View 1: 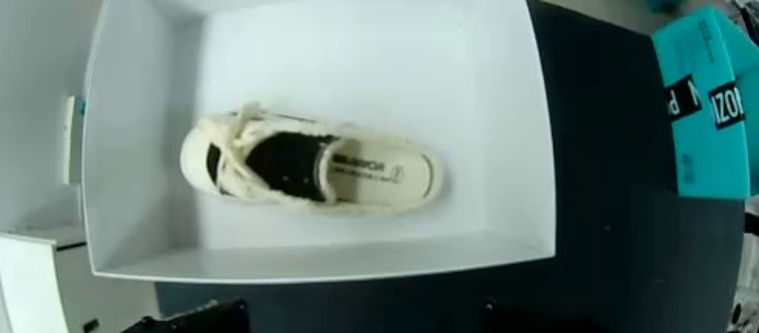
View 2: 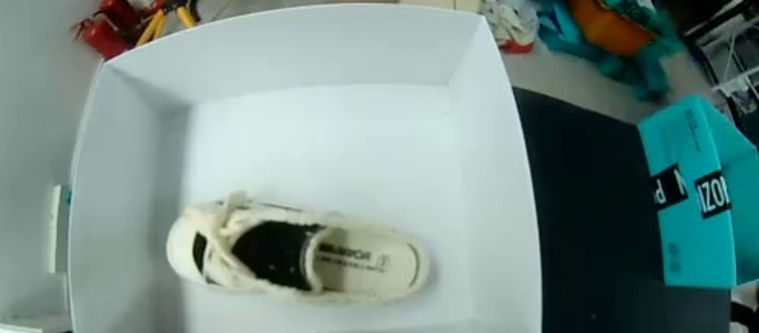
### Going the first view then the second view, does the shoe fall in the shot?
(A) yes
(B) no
(A)

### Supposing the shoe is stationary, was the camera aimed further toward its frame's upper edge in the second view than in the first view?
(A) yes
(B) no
(A)

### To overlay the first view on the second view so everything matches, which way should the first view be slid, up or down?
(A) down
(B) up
(A)

